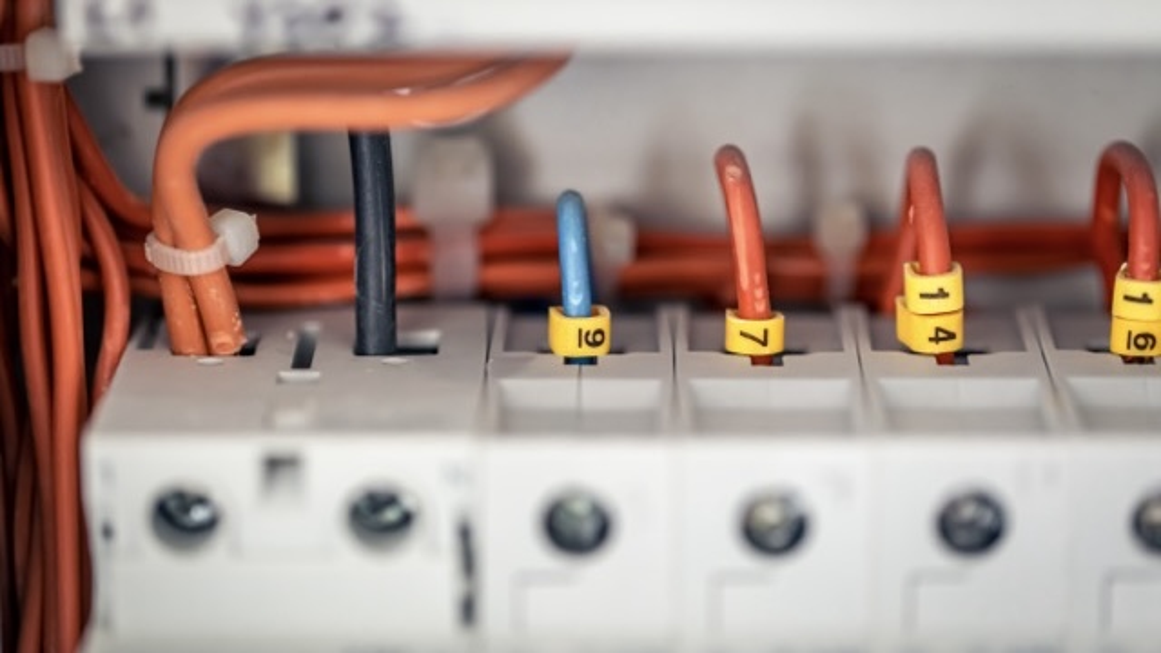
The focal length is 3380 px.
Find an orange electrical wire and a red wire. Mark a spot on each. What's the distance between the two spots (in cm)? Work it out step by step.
Orange electrical wire: at (285, 115), depth ≈ 29.6 cm
Red wire: at (744, 238), depth ≈ 30.8 cm
Gap across the image ≈ 4.2 cm
Depth gap = 30.8 - 29.6 = 1.2 cm
Straight-line distance = sqrt(gap across the image^2 + depth gap^2) = sqrt(4.2^2 + 1.2^2) = 4.4 cm
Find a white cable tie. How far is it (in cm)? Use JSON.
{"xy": [454, 209], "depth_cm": 33.6}
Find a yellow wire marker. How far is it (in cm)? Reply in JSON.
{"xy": [931, 311], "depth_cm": 31.0}
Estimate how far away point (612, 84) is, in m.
0.339
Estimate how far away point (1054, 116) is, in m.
0.340
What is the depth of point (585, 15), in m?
0.287
